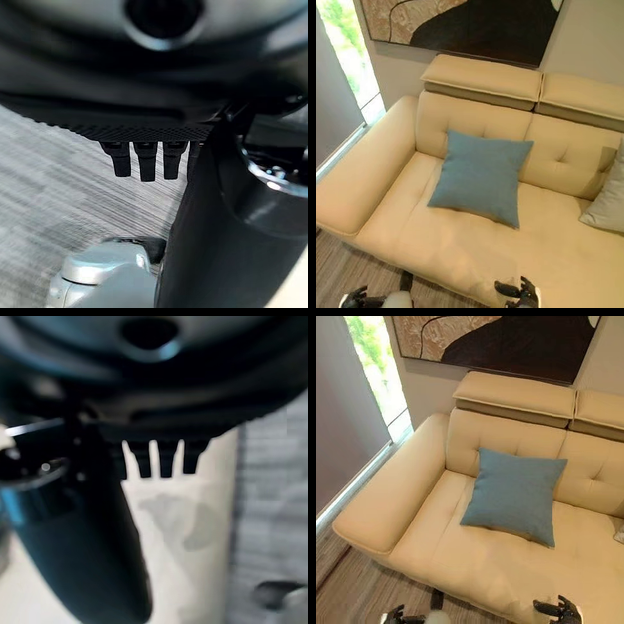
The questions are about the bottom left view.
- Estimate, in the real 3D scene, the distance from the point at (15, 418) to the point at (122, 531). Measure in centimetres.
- I'd say 4.6 cm.
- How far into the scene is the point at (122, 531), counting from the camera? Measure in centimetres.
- About 6.7 cm from the camera.
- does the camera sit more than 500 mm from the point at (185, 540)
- No.
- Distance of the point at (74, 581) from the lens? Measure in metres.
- It's about 0.064 m away.
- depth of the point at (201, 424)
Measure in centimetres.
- 7.0 cm from the camera.
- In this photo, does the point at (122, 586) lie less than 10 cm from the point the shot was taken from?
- Yes.
